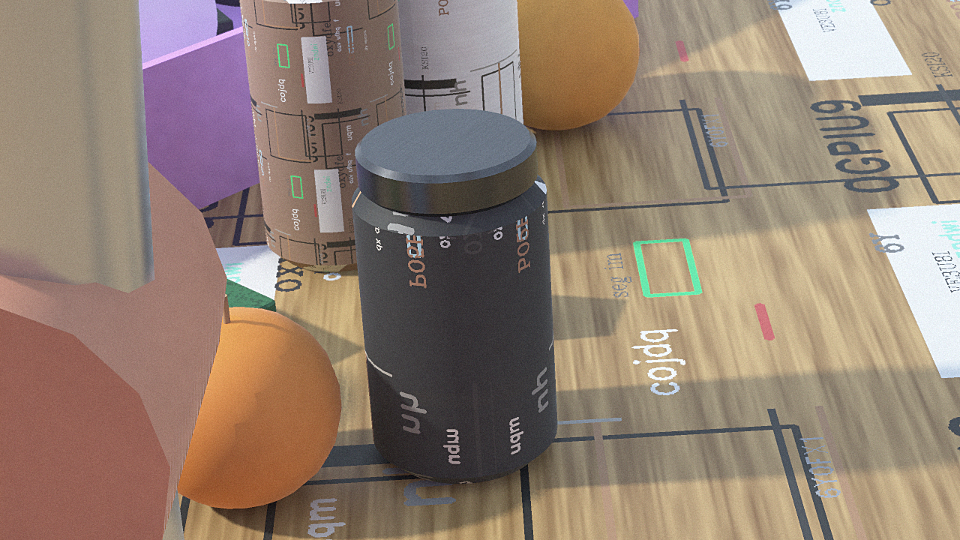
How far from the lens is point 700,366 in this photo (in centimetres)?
81.3

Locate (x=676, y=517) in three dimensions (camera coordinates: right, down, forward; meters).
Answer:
(0.067, 0.084, 0.720)

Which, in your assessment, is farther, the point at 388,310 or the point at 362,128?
the point at 362,128

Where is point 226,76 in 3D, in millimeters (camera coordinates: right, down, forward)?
(-115, -88, 963)

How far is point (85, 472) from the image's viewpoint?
1.721 ft

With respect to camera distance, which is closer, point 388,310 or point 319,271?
point 388,310

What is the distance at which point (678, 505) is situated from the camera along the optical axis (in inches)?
28.61

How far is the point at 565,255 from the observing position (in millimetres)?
907

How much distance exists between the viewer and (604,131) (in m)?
1.028

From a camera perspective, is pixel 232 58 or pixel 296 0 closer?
pixel 296 0

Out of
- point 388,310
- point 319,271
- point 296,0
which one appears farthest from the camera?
point 319,271

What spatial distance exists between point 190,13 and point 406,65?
14.7 centimetres

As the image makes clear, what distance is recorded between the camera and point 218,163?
0.974 m

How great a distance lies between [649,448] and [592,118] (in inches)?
11.37

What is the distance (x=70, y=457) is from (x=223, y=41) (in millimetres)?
458

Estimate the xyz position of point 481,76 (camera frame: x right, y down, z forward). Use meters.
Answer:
(0.001, -0.085, 0.935)

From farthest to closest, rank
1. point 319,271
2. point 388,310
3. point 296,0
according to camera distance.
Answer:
point 319,271
point 296,0
point 388,310

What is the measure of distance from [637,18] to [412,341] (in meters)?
0.493

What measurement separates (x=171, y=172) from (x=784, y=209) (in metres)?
0.275

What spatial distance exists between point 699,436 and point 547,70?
274mm

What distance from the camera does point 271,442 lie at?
706 mm

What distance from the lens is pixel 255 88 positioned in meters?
0.879

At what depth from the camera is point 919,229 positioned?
910mm
